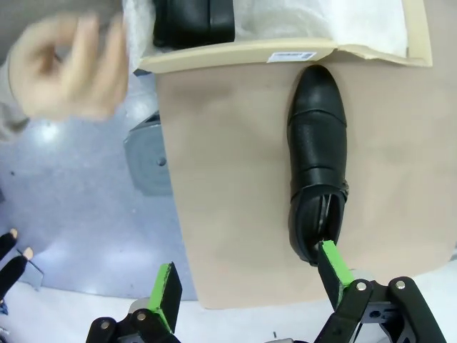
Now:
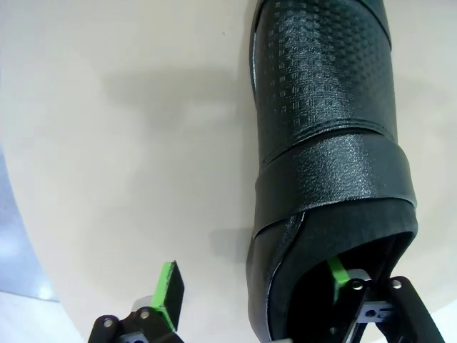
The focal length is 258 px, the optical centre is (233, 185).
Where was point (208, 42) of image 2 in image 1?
[272, 127]
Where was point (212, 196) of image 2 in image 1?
[273, 188]
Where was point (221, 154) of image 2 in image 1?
[277, 171]
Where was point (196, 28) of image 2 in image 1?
[267, 121]
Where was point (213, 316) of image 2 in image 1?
[270, 252]
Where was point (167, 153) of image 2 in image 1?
[255, 171]
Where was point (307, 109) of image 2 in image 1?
[305, 159]
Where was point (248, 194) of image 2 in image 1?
[288, 187]
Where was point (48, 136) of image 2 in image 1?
[200, 162]
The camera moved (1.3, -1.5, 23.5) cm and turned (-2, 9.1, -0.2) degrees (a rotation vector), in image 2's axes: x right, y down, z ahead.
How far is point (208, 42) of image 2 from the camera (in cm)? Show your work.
Match in image 1: (272, 127)
Lens distortion: too large to triangulate
Depth by eye ~ 13.2 cm
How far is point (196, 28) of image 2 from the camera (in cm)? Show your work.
Match in image 1: (267, 121)
Lens distortion: too large to triangulate
Depth by eye ~ 12.8 cm
